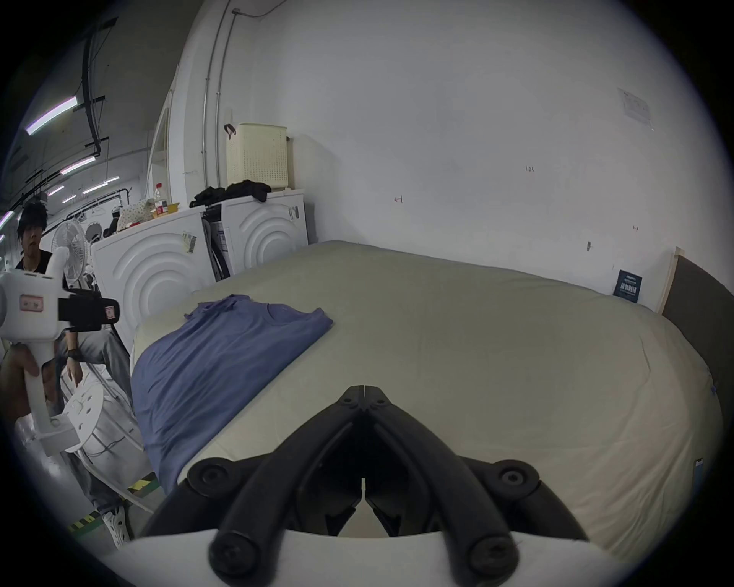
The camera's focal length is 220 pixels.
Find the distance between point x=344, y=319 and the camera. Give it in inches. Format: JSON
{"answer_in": 20.1}
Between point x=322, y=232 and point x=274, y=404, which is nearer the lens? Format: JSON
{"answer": "point x=274, y=404"}
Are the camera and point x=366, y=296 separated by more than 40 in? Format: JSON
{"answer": false}
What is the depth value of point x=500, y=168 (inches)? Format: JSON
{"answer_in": 28.5}
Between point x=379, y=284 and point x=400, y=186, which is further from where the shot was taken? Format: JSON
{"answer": "point x=400, y=186"}
